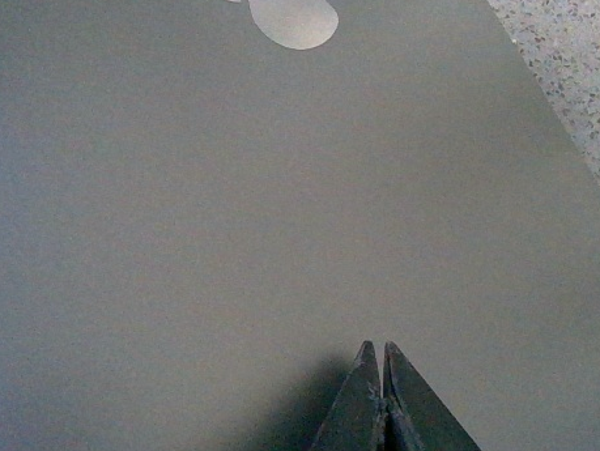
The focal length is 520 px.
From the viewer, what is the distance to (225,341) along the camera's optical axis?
0.309 feet

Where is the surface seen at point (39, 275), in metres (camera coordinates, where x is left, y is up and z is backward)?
(0.042, -0.008, -0.085)

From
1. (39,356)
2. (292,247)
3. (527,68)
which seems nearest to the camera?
(39,356)

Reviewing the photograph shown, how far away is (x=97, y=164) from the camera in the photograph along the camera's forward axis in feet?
0.307

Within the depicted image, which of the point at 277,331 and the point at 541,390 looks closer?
the point at 277,331

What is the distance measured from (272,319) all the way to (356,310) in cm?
1.9

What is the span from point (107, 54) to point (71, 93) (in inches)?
0.44

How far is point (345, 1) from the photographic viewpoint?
13.8 centimetres

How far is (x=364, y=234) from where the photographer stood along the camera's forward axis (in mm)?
114

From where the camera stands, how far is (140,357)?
0.287 feet

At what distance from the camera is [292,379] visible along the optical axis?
97mm

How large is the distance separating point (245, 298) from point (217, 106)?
40 mm

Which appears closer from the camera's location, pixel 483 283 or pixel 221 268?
pixel 221 268

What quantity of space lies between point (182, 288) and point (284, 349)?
0.022 m

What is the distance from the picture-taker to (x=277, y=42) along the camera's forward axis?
121mm

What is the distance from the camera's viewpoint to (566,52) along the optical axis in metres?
0.216

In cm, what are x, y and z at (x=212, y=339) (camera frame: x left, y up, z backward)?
(1.6, -2.0, -9.3)

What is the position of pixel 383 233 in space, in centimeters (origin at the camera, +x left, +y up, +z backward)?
(-1.9, -0.2, -11.7)

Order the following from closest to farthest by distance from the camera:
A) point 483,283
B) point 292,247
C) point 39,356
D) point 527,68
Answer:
point 39,356
point 292,247
point 483,283
point 527,68

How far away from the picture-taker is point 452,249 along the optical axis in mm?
125

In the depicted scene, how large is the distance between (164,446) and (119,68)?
0.226ft

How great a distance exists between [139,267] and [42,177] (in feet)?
0.072

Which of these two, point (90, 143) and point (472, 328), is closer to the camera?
point (90, 143)
